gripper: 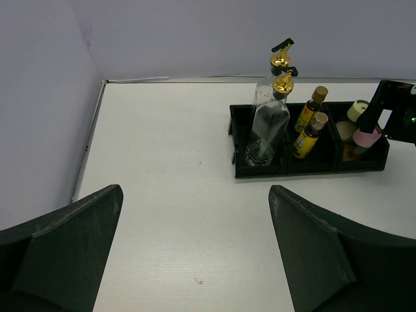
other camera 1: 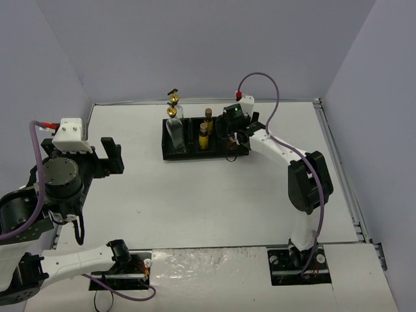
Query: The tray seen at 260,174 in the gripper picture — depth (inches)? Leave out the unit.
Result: 23.4
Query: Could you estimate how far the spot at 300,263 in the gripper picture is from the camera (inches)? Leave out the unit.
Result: 4.0
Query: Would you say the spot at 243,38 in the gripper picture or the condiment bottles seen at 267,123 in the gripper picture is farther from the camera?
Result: spot at 243,38 in the gripper picture
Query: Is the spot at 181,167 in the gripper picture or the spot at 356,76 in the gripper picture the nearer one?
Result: spot at 181,167 in the gripper picture
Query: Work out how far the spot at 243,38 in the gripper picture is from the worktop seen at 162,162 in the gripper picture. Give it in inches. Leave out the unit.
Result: 16.3
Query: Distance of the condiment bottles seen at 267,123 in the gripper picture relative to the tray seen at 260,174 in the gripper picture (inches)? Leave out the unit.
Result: 5.9
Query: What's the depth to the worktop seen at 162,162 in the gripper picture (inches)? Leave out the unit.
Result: 25.4
